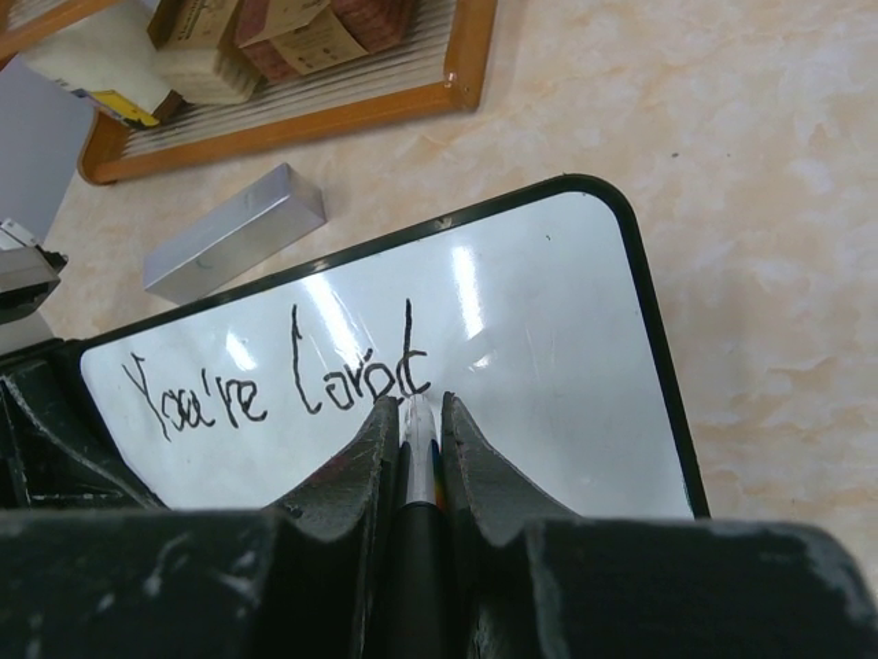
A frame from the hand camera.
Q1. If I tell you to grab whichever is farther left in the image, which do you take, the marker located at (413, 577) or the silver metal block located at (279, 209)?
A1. the silver metal block

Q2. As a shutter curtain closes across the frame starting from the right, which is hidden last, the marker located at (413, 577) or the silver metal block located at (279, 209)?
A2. the silver metal block

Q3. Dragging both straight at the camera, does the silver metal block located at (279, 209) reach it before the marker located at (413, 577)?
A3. no

